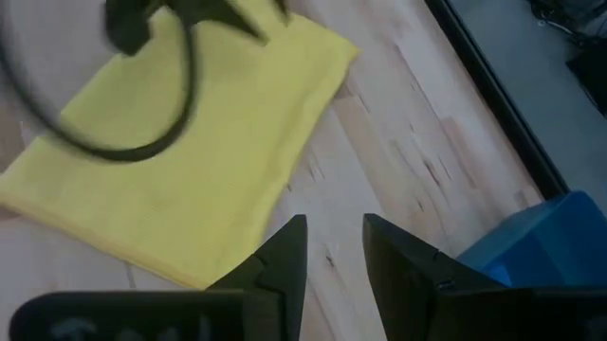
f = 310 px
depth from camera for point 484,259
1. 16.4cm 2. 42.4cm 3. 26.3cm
3.
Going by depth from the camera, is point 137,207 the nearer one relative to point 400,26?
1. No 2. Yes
2.
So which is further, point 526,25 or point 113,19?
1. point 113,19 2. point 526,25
2.
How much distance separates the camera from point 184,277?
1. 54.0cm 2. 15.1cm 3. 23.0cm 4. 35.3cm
3.
